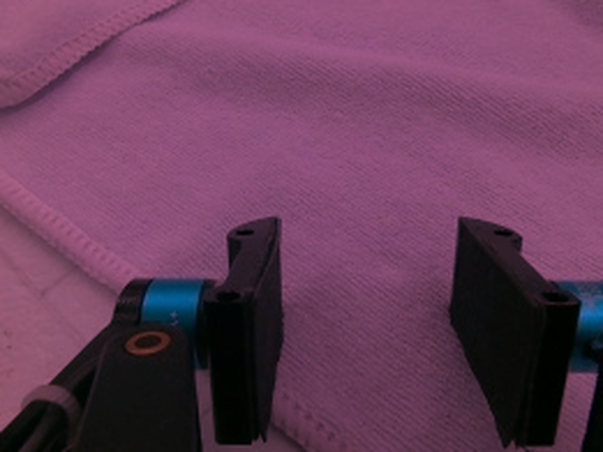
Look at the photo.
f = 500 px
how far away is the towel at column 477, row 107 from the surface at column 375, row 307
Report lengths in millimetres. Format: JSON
{"result_mm": 61}
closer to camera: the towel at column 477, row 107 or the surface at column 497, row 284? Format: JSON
{"result": "surface at column 497, row 284"}
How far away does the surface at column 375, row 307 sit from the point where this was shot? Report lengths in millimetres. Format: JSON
{"result_mm": 100}
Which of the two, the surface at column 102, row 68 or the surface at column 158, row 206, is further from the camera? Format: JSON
{"result": "surface at column 102, row 68"}
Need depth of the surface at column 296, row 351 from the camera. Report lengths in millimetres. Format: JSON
{"result_mm": 107}
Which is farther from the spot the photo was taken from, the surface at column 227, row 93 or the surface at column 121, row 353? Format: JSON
{"result": "surface at column 227, row 93"}
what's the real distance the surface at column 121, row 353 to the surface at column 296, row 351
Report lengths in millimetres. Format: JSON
{"result_mm": 48}
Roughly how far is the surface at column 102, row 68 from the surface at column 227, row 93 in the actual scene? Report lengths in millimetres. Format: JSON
{"result_mm": 42}
